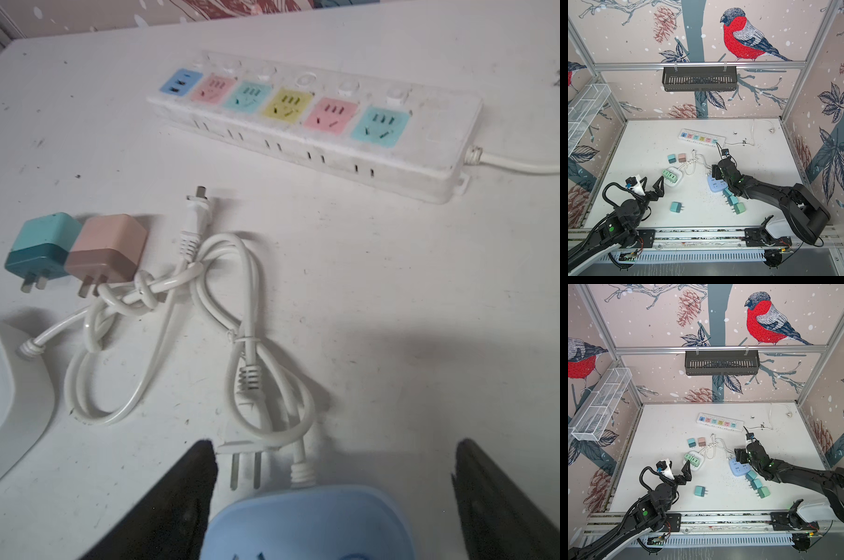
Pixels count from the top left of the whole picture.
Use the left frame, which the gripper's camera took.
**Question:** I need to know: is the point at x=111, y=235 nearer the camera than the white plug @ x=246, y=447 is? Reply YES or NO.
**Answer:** NO

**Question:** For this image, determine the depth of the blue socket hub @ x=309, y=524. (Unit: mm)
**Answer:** Somewhere near 135 millimetres.

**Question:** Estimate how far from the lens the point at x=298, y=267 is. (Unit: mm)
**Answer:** Its depth is about 226 millimetres.

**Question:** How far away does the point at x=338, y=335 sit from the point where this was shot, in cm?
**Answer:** 19.5 centimetres from the camera.

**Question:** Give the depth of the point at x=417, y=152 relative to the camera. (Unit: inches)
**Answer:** 7.8 inches from the camera.

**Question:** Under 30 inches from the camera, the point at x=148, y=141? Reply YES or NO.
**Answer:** YES

